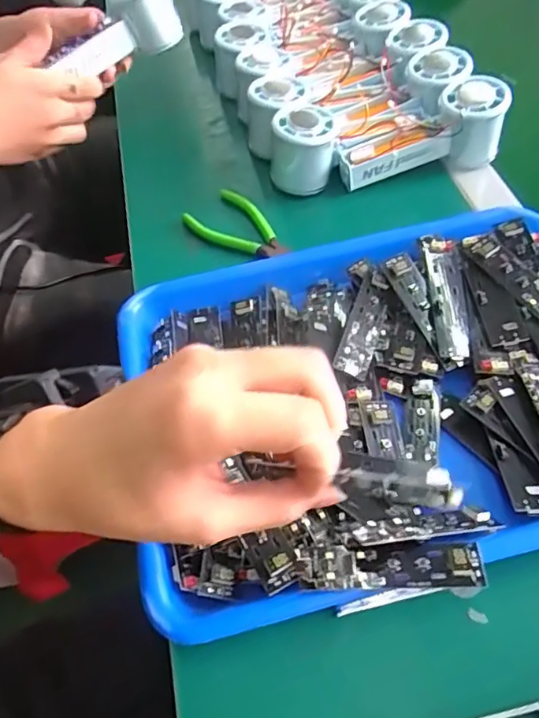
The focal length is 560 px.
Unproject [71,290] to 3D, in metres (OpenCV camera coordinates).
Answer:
(-0.195, -0.067, 0.552)

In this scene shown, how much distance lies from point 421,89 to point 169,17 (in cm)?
25.5

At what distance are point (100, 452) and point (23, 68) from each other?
0.414m

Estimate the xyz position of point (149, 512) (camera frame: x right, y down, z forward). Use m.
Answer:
(-0.047, 0.060, 0.219)

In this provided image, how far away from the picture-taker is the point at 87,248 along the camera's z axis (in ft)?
2.070

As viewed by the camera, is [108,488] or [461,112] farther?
[461,112]

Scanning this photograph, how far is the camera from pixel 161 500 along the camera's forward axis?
0.214 m

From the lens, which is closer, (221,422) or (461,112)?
(221,422)

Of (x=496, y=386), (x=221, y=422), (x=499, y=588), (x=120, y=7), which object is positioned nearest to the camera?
(x=221, y=422)

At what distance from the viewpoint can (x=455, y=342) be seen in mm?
373

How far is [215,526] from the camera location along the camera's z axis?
0.225m

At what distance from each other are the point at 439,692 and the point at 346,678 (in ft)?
0.153

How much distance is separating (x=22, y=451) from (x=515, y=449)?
27.2 cm

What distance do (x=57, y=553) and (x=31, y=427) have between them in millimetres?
814

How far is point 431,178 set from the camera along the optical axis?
1.729 feet

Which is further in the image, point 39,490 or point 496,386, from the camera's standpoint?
point 496,386

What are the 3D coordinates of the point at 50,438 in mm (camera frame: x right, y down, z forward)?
(-95, 35, 244)

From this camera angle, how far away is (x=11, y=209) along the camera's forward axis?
22.88 inches

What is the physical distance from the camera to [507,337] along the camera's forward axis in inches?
14.37

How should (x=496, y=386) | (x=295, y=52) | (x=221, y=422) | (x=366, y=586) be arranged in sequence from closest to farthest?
(x=221, y=422) → (x=366, y=586) → (x=496, y=386) → (x=295, y=52)

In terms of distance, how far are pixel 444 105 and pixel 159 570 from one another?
436 mm

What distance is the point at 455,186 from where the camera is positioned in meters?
0.529

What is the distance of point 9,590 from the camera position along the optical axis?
1051 mm
